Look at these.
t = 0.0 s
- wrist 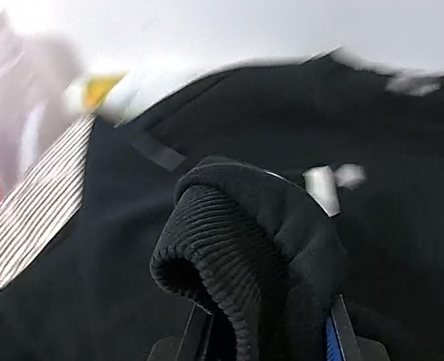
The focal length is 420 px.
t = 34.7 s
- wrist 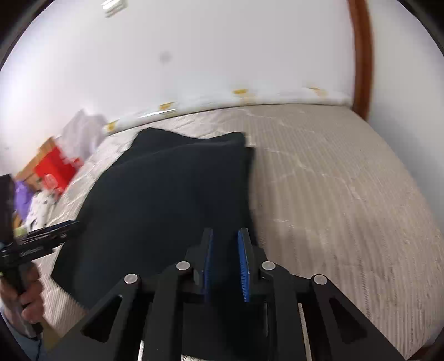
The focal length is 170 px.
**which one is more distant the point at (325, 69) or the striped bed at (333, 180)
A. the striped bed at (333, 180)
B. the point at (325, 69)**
B.

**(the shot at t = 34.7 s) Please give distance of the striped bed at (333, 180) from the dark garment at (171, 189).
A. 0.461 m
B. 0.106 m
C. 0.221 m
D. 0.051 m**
C.

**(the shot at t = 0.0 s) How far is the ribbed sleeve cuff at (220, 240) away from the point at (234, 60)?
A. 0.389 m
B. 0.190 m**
A.

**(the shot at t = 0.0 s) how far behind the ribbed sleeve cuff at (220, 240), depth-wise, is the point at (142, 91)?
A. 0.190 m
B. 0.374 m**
B.

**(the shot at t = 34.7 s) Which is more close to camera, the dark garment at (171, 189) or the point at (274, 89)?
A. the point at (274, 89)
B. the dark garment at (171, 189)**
B.

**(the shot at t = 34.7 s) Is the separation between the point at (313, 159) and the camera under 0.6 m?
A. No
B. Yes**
B.

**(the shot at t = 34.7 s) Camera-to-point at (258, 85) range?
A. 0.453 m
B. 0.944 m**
A.

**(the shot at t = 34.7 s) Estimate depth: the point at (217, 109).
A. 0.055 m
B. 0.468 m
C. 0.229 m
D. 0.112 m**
B.

